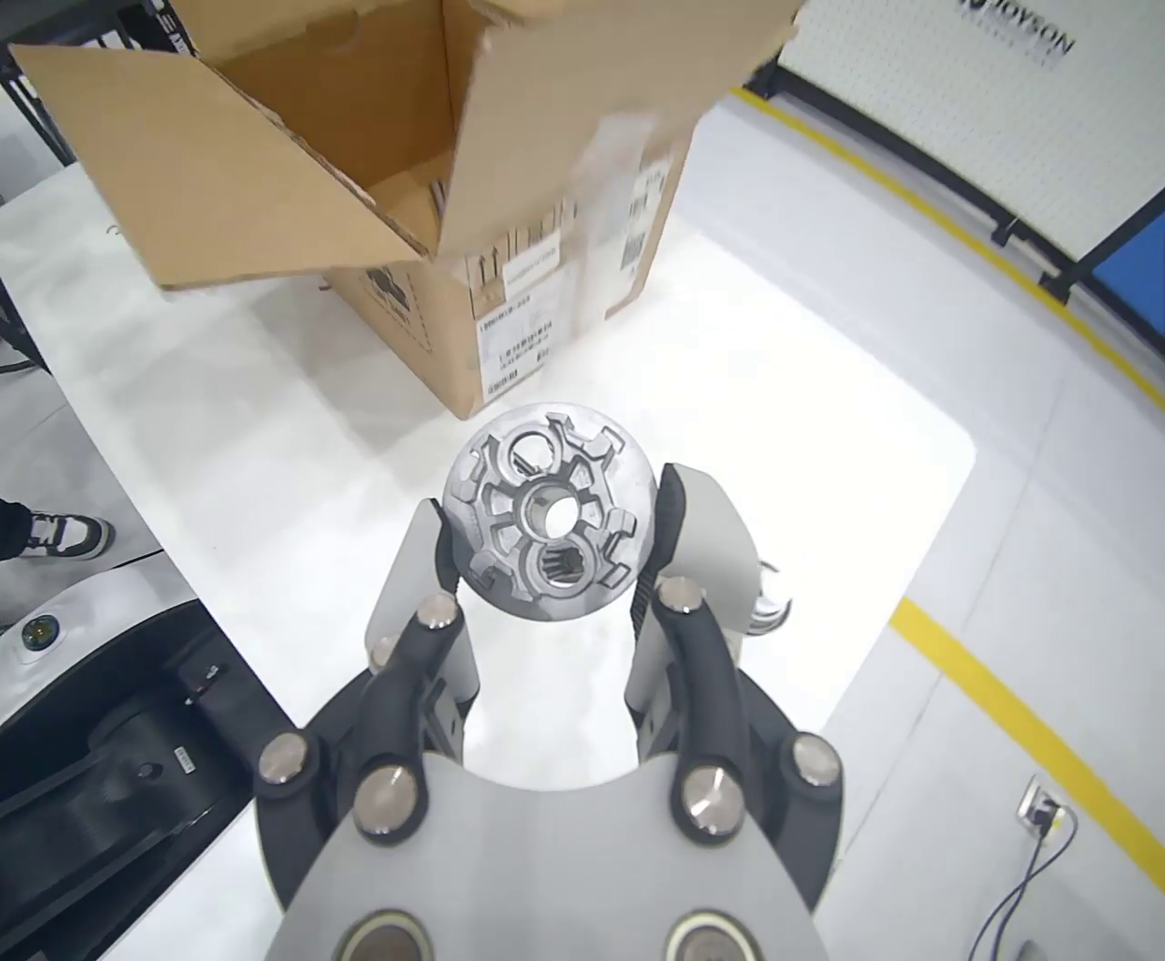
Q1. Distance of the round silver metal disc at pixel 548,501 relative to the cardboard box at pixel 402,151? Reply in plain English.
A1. The estimated distance from the round silver metal disc at pixel 548,501 to the cardboard box at pixel 402,151 is 53.5 cm.

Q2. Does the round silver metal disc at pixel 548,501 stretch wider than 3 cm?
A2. yes

